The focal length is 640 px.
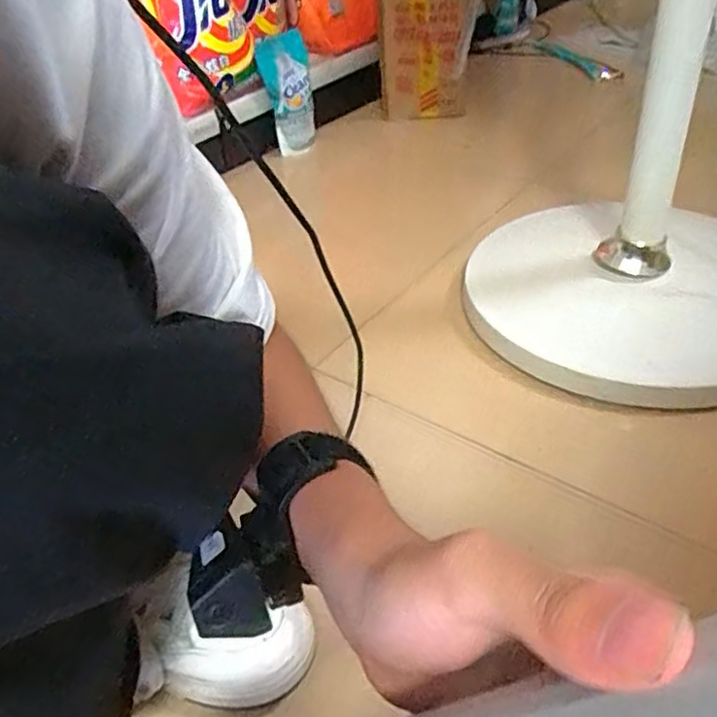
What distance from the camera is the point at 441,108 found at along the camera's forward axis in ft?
4.86

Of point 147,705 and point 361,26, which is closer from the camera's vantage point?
point 147,705

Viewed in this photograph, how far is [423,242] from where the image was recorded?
3.923ft

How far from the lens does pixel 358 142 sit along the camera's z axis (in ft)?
4.72

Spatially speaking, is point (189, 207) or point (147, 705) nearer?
point (189, 207)

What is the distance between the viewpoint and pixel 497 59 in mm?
1900

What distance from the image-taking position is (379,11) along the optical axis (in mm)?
1443

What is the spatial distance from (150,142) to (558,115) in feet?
5.69

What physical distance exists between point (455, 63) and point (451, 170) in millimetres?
251

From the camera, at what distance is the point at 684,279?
80.0 cm

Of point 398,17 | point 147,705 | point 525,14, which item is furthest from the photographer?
point 525,14

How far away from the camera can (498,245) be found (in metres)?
0.92

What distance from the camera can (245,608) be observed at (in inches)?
10.32

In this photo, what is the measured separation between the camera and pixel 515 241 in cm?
92.1

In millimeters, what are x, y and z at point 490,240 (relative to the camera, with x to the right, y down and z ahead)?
(190, -171, 932)

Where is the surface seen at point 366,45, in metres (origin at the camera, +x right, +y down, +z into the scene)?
(0.019, -0.731, 1.504)

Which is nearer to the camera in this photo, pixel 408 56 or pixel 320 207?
pixel 320 207

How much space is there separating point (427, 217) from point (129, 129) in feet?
3.62

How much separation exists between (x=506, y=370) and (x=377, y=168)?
30.08 inches

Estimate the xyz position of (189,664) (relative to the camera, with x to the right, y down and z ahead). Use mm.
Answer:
(-121, 219, 462)

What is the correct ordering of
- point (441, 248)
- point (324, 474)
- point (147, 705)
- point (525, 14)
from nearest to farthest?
point (324, 474) → point (147, 705) → point (441, 248) → point (525, 14)

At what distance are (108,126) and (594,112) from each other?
172.1cm

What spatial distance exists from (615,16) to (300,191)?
1664 millimetres
